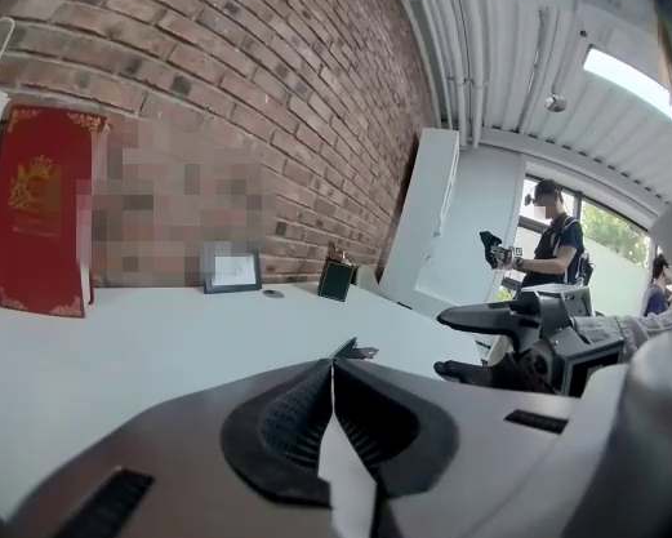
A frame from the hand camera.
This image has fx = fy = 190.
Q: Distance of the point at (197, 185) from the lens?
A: 32.5 cm
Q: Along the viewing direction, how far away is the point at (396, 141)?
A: 100.5 cm
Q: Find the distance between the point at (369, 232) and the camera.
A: 107.9 cm
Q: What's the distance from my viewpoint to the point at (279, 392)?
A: 7.0 cm
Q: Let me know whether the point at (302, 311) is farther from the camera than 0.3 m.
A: yes
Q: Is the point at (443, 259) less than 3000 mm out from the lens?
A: yes
